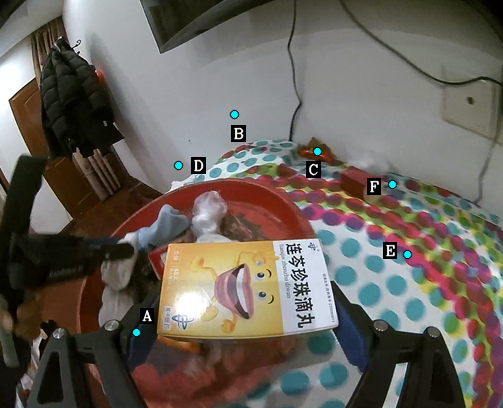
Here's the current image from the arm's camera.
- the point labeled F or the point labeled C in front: the point labeled F
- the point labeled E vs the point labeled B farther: the point labeled B
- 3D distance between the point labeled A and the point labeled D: 98.6 cm
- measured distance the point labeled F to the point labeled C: 15.2 cm
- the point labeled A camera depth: 6.2 cm
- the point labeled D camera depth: 96.5 cm
